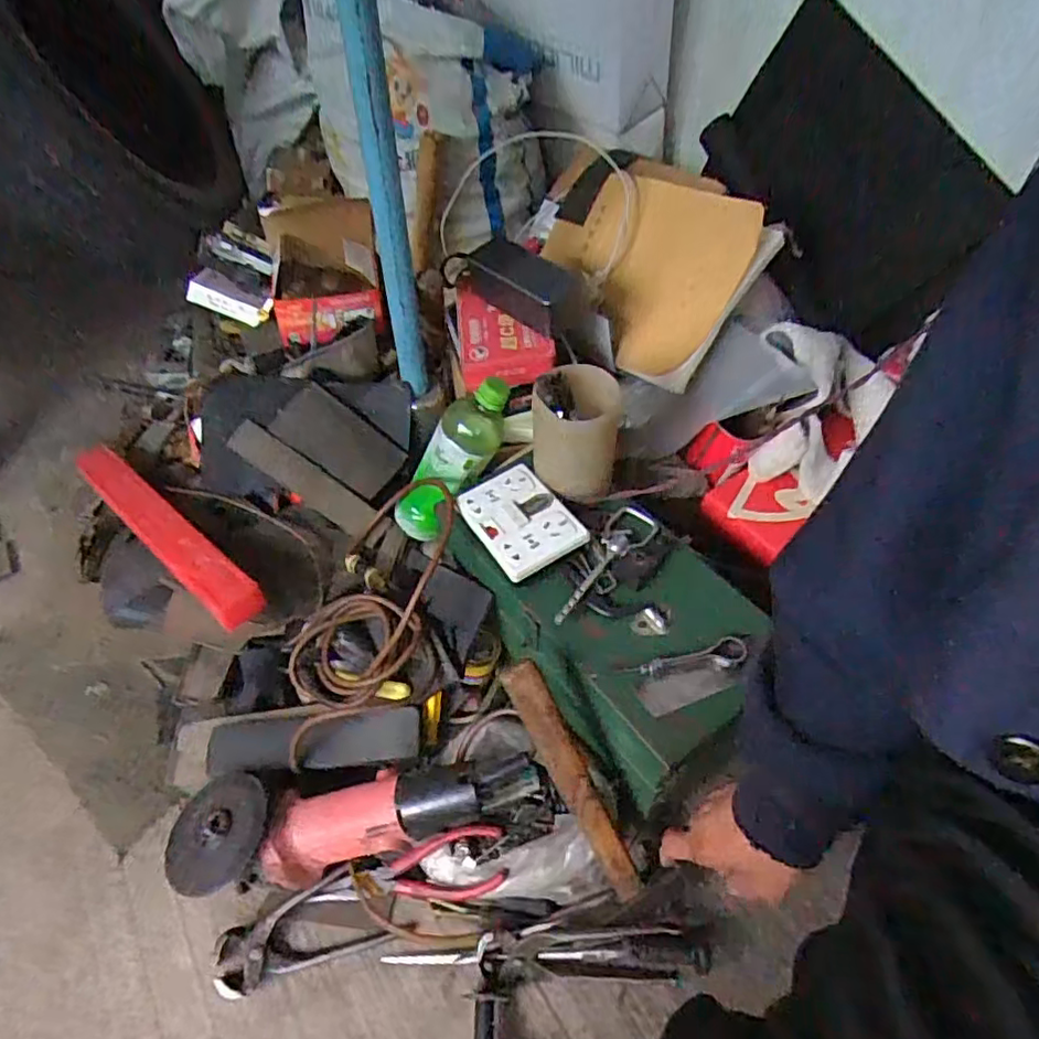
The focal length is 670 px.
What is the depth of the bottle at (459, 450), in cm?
73.0
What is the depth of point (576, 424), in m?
0.632
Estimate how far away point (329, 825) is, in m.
0.545
